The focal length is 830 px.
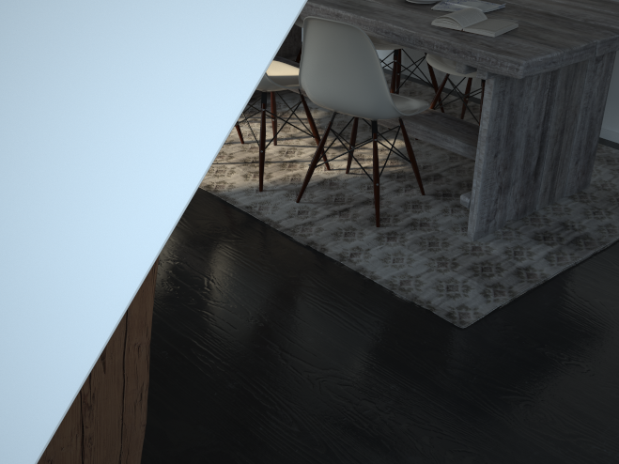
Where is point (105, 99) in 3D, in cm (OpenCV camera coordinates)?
(-6, -4, 27)

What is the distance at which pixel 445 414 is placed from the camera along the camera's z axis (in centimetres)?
227

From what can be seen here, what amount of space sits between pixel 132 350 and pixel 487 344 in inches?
68.7

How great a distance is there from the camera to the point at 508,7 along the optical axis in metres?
3.33

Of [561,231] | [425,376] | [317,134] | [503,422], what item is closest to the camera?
[503,422]

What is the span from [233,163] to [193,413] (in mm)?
1772

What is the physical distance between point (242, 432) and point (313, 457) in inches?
8.3

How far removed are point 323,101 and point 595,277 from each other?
47.8 inches

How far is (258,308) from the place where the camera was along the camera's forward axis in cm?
275

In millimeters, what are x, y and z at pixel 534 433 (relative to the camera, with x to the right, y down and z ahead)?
(612, 547, 2207)

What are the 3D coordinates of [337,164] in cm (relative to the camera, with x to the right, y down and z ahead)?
(13, -31, 387)

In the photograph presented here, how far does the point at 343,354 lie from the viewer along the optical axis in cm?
253

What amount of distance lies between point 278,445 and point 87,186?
1.97m

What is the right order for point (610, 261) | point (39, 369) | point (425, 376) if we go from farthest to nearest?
point (610, 261) → point (425, 376) → point (39, 369)

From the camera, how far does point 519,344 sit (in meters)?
2.59

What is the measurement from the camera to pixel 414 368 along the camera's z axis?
8.09ft

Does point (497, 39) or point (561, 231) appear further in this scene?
point (561, 231)

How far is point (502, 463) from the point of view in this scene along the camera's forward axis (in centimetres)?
210

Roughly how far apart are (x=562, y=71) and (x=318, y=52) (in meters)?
0.94

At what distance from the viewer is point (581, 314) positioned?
276cm

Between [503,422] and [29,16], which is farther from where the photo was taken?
[503,422]

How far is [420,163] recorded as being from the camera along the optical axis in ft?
12.8

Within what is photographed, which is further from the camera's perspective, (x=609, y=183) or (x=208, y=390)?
(x=609, y=183)
